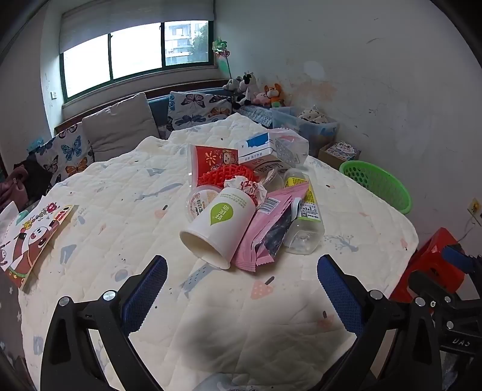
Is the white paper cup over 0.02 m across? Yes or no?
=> Yes.
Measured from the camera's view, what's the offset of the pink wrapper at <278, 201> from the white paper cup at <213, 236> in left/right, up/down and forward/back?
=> Right 0.078 m, up 0.036 m and forward 0.066 m.
